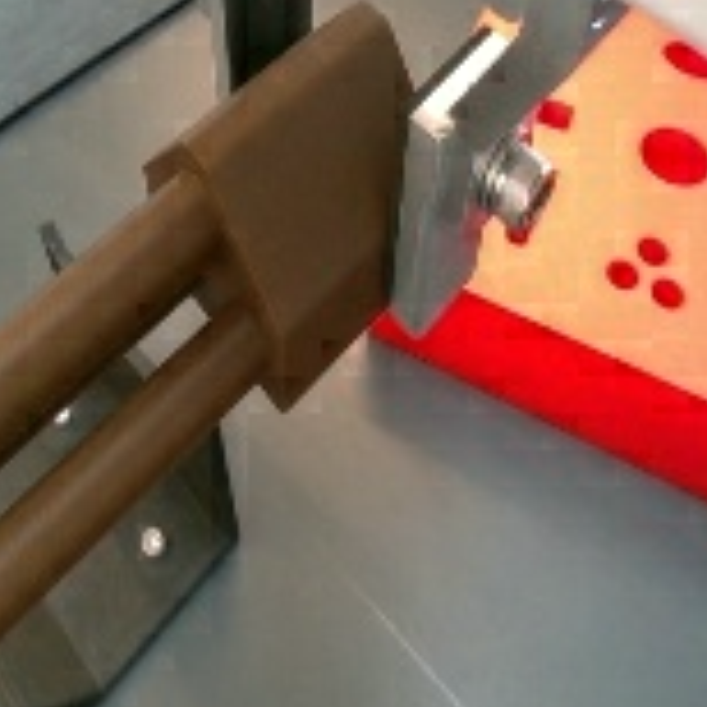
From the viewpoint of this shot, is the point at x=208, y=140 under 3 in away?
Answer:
no
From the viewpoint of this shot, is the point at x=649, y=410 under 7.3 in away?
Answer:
no
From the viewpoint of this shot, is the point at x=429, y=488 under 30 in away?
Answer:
yes
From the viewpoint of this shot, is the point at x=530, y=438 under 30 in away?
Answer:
yes
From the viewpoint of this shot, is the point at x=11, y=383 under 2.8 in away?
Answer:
no
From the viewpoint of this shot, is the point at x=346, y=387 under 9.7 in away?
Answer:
no
